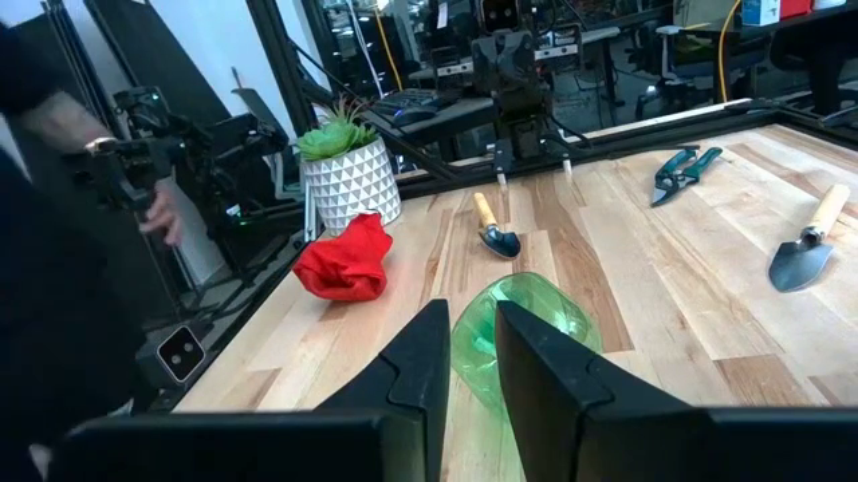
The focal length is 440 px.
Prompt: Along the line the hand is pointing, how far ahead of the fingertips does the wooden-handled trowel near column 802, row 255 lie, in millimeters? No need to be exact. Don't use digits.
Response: two hundred thirty-six millimetres

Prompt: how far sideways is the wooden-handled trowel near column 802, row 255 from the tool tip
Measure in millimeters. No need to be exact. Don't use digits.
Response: right by two hundred ninety-two millimetres

